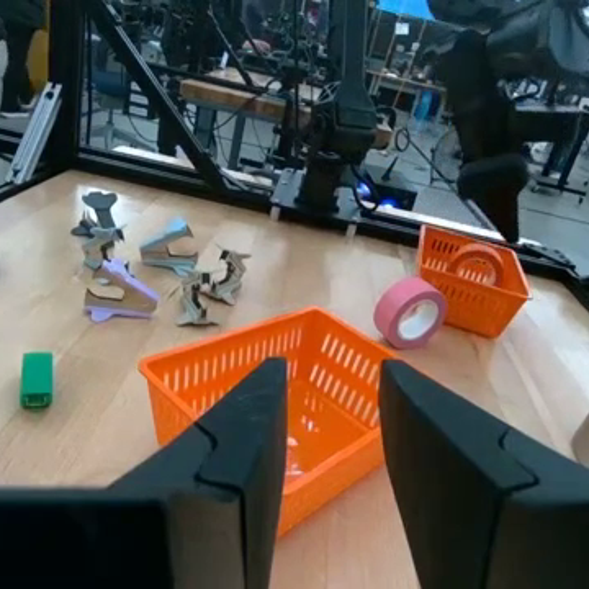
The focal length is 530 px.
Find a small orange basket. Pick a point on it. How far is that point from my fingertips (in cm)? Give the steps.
Where the fingertips would meet: pixel (339, 384), depth ≈ 10.9 cm
Small orange basket: pixel (485, 305), depth ≈ 52.1 cm
Ahead = object depth − fingertip depth = 52.1 − 10.9 = 41.2 cm
Right of the fingertips ≈ 18.4 cm
Down from the fingertips ≈ -0.7 cm
Total distance = √(ahead² + right² + down²) = √(41.2² + 18.4² + (-0.7)²) = 45.1 cm
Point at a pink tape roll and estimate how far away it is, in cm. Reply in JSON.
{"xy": [413, 303], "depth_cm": 45.2}
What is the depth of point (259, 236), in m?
0.651
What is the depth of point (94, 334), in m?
0.395
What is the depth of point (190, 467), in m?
0.062
